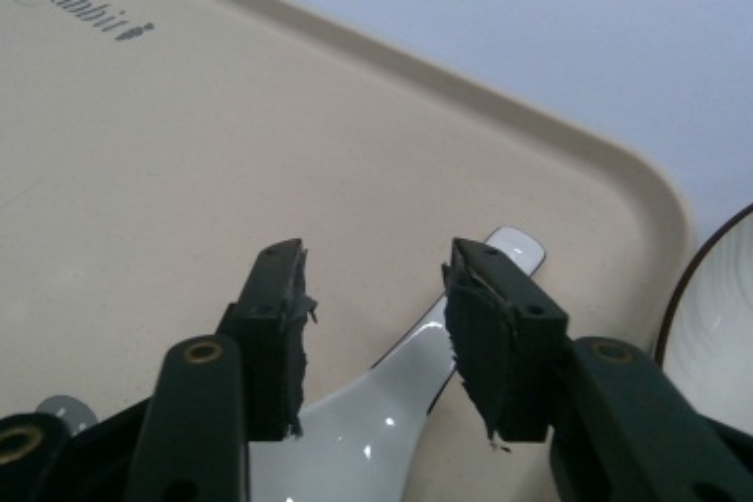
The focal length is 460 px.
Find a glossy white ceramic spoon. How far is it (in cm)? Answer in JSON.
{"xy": [344, 465], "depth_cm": 9.7}
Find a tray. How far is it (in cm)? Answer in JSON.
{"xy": [116, 162], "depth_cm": 18.4}
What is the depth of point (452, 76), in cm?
18.0
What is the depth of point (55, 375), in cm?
14.1
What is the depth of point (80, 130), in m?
0.20
